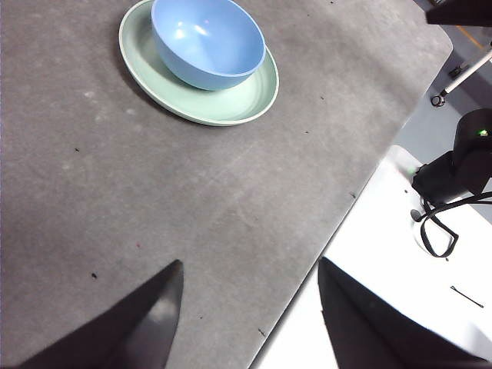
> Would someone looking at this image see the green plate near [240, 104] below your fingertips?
no
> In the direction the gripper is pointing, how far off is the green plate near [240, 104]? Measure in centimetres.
35.3
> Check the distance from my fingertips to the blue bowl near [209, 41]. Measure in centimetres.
40.9
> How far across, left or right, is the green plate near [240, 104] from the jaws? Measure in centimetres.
left 1.6
